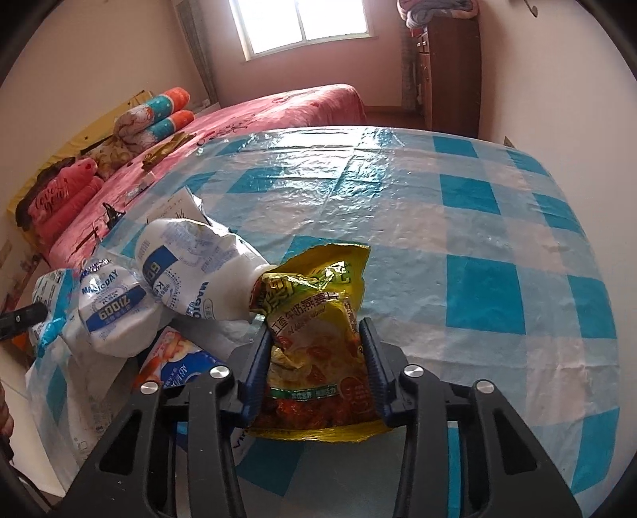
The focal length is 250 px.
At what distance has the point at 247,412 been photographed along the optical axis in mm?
63

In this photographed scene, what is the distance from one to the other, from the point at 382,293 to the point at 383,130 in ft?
0.893

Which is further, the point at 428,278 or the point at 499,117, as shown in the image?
the point at 499,117

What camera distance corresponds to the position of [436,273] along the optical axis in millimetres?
146

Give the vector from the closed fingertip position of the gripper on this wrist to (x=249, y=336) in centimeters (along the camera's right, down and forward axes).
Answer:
(-4.4, 0.7, 1.0)

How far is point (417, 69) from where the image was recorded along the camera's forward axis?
1.580 m

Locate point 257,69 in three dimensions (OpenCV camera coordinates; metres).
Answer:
(-0.716, -2.186, 2.057)

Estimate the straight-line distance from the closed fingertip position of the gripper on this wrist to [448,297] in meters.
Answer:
0.078

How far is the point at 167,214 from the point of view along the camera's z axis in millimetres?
192

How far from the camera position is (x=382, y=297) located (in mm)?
143

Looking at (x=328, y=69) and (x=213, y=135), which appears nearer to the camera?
(x=213, y=135)

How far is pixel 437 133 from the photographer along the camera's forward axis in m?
0.286

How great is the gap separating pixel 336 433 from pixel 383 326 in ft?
0.214

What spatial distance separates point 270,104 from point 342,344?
1.443m

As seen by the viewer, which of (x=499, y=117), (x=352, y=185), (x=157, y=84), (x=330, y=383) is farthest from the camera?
(x=157, y=84)

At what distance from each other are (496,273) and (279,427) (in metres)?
0.159

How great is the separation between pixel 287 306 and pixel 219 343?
66 millimetres

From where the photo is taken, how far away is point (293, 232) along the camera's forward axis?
0.193 meters

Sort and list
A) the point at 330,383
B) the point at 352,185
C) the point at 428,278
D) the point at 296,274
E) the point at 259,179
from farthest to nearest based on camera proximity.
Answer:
1. the point at 259,179
2. the point at 352,185
3. the point at 428,278
4. the point at 296,274
5. the point at 330,383

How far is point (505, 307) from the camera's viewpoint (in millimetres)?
119

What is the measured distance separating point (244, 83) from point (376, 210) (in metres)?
3.039

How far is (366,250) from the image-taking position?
0.131 meters

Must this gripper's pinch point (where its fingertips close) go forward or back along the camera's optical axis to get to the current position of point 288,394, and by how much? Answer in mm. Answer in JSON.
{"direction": "back", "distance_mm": 35}

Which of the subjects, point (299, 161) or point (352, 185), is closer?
point (352, 185)

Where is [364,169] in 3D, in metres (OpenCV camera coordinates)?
(0.045, -0.098, 0.240)

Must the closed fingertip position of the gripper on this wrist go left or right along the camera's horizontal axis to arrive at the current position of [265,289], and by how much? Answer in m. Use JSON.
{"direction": "left", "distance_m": 0.027}

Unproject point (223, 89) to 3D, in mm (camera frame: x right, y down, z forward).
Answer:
(-1209, -2153, 2293)
